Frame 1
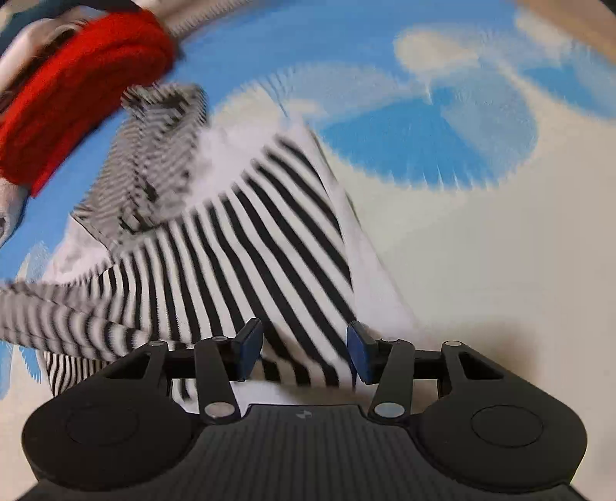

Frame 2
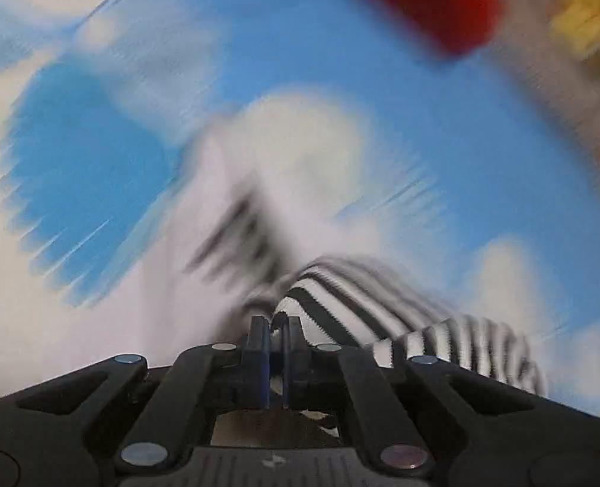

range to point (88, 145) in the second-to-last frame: 51.9 cm.
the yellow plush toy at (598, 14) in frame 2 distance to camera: 101.1 cm.
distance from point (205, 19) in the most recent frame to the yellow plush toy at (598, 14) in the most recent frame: 129.0 cm.
